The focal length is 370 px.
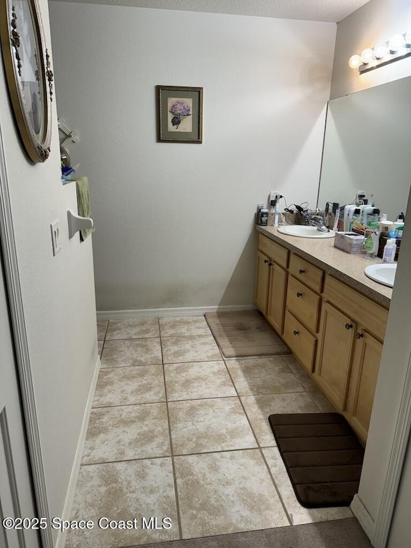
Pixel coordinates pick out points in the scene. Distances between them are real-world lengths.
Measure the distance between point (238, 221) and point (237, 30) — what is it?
4.90 feet

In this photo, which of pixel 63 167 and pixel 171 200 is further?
pixel 171 200

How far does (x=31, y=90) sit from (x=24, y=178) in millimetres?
278

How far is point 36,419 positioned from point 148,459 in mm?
883

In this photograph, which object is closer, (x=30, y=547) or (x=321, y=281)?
(x=30, y=547)

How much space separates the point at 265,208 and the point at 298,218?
32cm

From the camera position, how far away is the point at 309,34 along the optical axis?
300 cm

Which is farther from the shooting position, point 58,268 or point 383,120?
point 383,120

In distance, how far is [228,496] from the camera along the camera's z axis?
1.58 meters

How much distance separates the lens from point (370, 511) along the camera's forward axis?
140cm

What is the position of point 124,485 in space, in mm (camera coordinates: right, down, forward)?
(-352, 916, 1620)

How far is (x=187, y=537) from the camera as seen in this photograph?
140 cm

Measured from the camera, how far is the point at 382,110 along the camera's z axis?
2529 millimetres

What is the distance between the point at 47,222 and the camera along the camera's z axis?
49.9 inches

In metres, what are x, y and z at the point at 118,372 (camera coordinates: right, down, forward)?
(-0.58, 0.66, 2.51)

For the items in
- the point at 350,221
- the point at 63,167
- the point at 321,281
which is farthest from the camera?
the point at 350,221

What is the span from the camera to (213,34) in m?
2.90

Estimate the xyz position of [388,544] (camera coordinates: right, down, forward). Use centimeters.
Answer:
(64, 94, 130)

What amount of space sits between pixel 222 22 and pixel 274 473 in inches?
122

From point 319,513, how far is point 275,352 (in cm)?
135

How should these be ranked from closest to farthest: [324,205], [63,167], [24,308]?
[24,308] < [63,167] < [324,205]

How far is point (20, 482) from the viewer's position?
98 centimetres

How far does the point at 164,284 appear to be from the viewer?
339 cm
